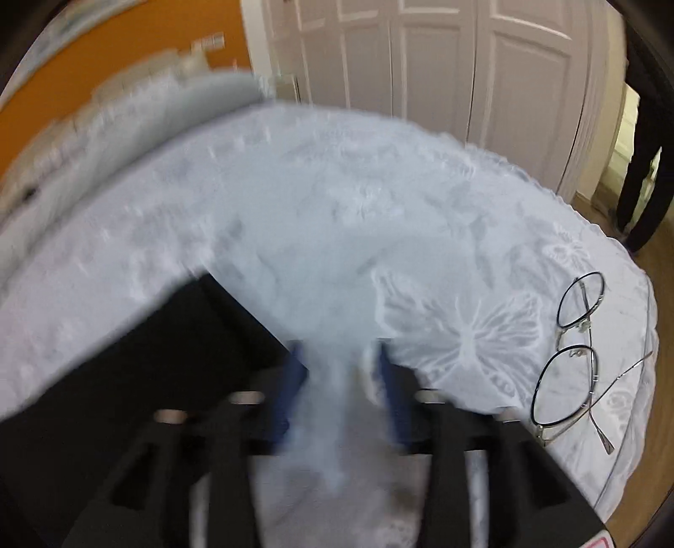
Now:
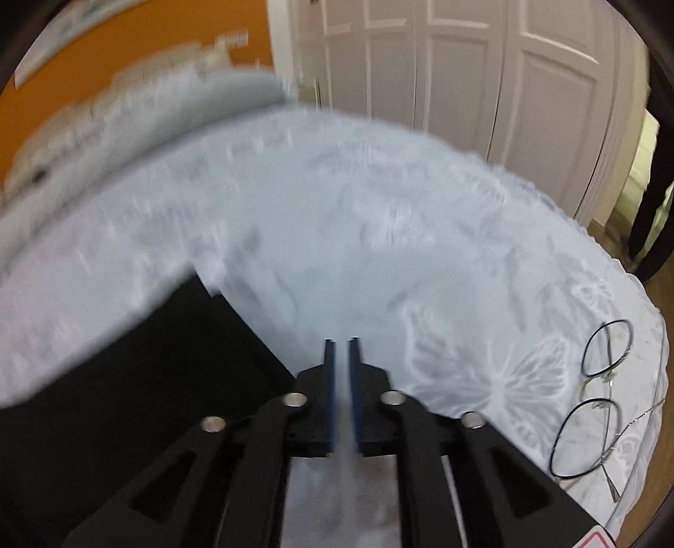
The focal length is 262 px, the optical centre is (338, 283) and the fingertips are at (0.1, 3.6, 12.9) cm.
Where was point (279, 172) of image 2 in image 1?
[259, 165]
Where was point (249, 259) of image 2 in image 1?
[234, 244]
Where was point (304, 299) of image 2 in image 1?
[284, 273]
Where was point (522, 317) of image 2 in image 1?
[490, 275]
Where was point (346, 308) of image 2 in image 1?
[322, 276]
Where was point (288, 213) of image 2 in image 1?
[267, 200]
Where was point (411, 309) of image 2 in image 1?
[380, 273]
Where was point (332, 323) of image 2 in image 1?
[309, 290]
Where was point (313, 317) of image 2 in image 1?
[292, 286]
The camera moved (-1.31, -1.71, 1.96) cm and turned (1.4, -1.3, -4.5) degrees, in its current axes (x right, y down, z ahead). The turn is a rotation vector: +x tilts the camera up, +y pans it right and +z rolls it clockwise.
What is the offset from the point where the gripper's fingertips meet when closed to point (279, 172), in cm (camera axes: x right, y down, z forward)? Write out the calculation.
In image 1: (259, 165)
Lens distortion: too large to triangulate
Depth ≈ 30.6 cm
Right of the camera ≈ -7.4 cm
Down from the camera ≈ -14.1 cm
Offset = (right, down, depth) − fingertips = (-7.4, -14.1, 30.6) − (0.1, 3.6, 12.9) = (-7.5, -17.7, 17.7) cm
Is that point where the fingertips would close? no
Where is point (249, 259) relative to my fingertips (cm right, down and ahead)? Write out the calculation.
In image 1: (234, 244)
Lens distortion: too large to triangulate
Depth ≈ 20.3 cm
Right of the camera ≈ -7.2 cm
Down from the camera ≈ -1.9 cm
Offset = (right, down, depth) − fingertips = (-7.2, -1.9, 20.3) − (0.1, 3.6, 12.9) = (-7.3, -5.5, 7.4) cm
Is that point where the fingertips would close? no
